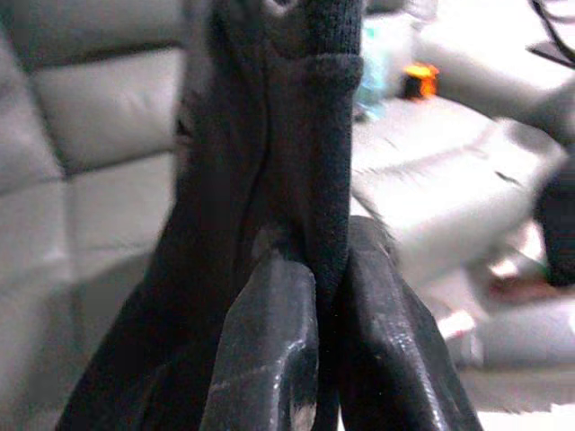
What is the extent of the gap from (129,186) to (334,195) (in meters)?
0.837

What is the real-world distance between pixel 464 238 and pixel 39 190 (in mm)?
969

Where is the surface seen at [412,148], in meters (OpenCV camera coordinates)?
(0.317, -0.173, 0.948)

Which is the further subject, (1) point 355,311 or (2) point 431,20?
(2) point 431,20

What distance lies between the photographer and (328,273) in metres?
0.068

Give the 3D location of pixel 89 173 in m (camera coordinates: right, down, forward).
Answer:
(-0.471, -0.096, 0.842)

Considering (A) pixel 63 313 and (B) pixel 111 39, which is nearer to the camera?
(A) pixel 63 313

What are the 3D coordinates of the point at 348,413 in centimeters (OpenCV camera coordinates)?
(1.0, 3.5, 6.3)

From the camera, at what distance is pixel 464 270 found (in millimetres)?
899

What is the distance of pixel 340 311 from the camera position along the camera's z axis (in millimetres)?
67

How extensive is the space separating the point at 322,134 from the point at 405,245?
2.320ft

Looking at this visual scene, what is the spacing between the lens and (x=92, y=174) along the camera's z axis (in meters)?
0.843

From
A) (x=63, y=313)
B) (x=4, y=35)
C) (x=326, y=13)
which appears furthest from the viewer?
(x=4, y=35)

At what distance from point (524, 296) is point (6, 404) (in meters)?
1.001

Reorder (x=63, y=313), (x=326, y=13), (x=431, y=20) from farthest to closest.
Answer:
1. (x=431, y=20)
2. (x=63, y=313)
3. (x=326, y=13)

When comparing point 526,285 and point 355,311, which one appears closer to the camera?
point 355,311

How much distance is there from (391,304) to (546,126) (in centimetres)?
113.8

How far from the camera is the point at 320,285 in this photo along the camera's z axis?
0.068 m

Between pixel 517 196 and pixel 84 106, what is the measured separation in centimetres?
103.4

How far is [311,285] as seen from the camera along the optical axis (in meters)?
0.065

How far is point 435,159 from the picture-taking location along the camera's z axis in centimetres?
91.6

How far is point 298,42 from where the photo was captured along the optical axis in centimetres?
6.3

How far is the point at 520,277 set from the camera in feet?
2.934
